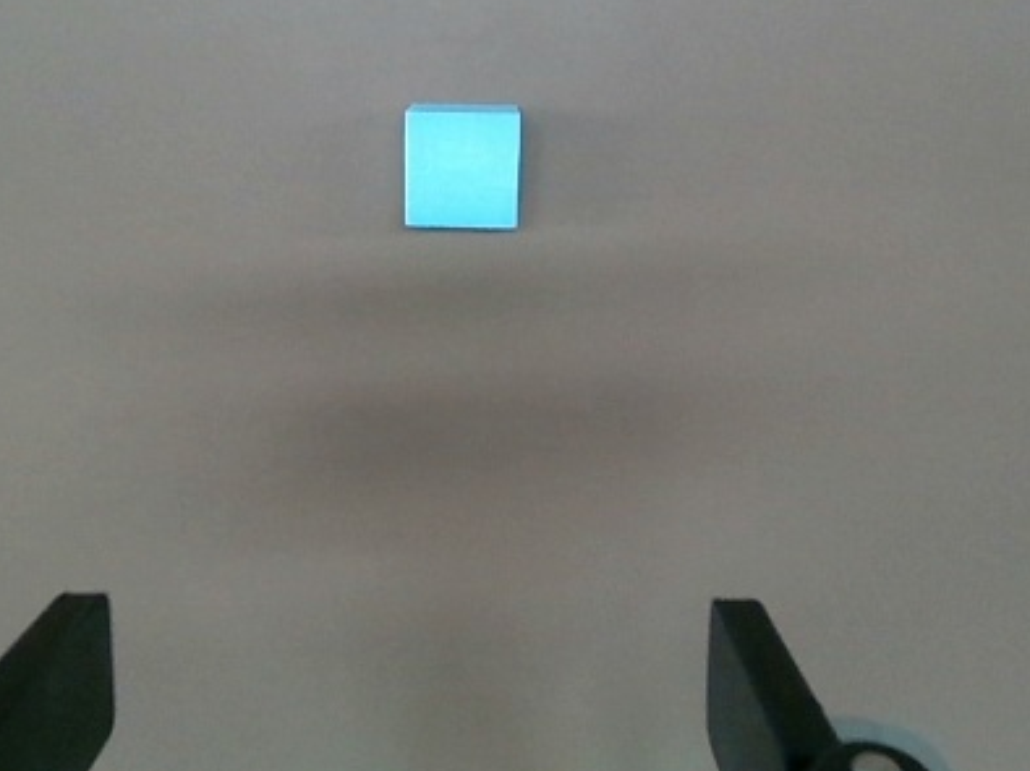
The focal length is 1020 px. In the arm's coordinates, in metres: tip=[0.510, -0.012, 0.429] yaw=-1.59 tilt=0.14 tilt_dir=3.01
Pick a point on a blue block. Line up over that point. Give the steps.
Blue block: pixel (464, 163)
Going straight down, the gripper lands at: (469, 192)
Error right in the picture: about -0.002 m
Error up in the picture: about 0.016 m
Picture right, in the arm's axes = (cos(yaw), sin(yaw)) = (cos(-1.59), sin(-1.59)) = (-0.019, -1.000)
Picture up, in the arm's axes = (-sin(yaw), cos(yaw)) = (1.000, -0.019)
Move = error right * picture right + error up * picture up = -0.002 * (-0.019, -1.000) + 0.016 * (1.000, -0.019) = (0.016, 0.002) m
Target = tip + move = (0.510, -0.012) + (0.016, 0.002) = (0.526, -0.010) m
Length of the move = sqrt(0.016^2 + 0.002^2) = 0.016 m
Lined up already (within 0.02 m)? 0.016 < 0.02, so yes
